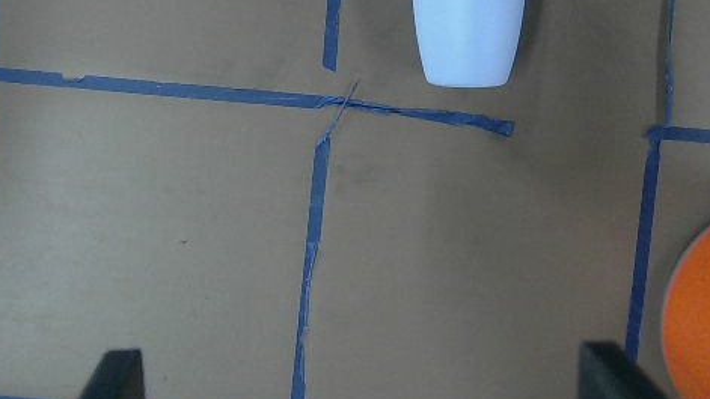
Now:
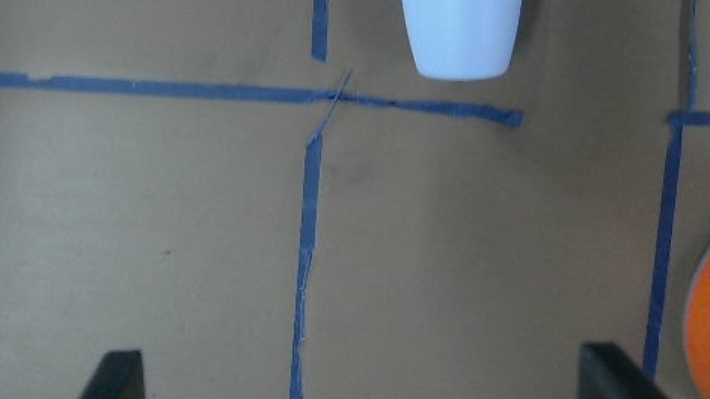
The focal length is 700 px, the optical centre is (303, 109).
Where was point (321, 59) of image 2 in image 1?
[332, 68]
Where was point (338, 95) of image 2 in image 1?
[346, 101]
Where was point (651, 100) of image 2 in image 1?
[632, 115]
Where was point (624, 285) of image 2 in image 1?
[606, 286]
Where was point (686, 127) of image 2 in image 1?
[663, 140]
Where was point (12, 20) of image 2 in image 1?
[51, 23]
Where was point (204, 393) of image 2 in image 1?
[211, 378]
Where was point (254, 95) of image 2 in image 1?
[269, 99]
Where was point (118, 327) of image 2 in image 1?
[134, 312]
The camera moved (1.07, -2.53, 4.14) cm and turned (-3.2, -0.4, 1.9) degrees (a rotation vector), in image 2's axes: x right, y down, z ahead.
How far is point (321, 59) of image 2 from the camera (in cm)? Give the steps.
Match in image 1: (332, 68)
Lens distortion: small
With the camera's turn undone = (332, 68) rotated by (3.2, 0.4, -1.9) degrees = (335, 28)
Parallax in y = 28 - 59 = -31 px
Pixels from centre = 28 - 109 = -81 px
Depth = (focal length × move down - pixels from centre × move ahead) / parallax = (700 × (-2.53) - (-81) × 4.14) / (-31) = (-1771 - (-335.34)) / (-31) = -1435.66 / (-31) = 46.3 cm
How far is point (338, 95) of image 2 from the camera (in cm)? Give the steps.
Match in image 1: (346, 101)
Lens distortion: small
With the camera's turn undone = (346, 101) rotated by (3.2, 0.4, -1.9) degrees = (350, 60)
Parallax in y = 60 - 95 = -35 px
Pixels from centre = 60 - 109 = -49 px
Depth = (focal length × move down - pixels from centre × move ahead) / parallax = (700 × (-2.53) - (-49) × 4.14) / (-35) = (-1771 - (-202.86)) / (-35) = -1568.14 / (-35) = 44.8 cm
